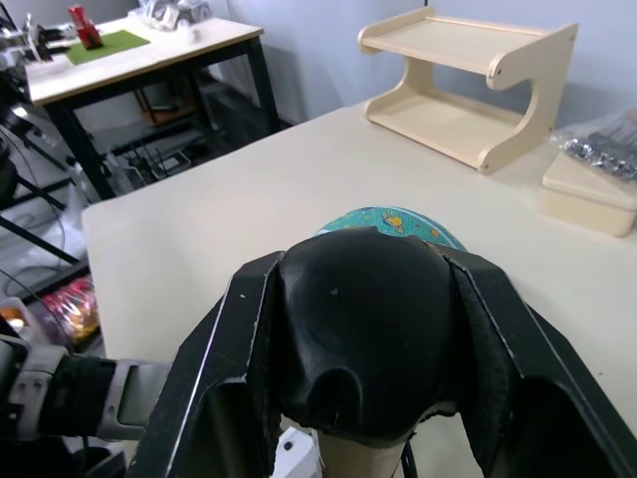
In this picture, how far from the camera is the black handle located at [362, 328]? 65 mm
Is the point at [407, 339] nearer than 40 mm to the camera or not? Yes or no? no
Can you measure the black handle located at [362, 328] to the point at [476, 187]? 611 mm
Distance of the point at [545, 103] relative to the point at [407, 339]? 710 mm
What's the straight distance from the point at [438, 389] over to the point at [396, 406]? 8 mm
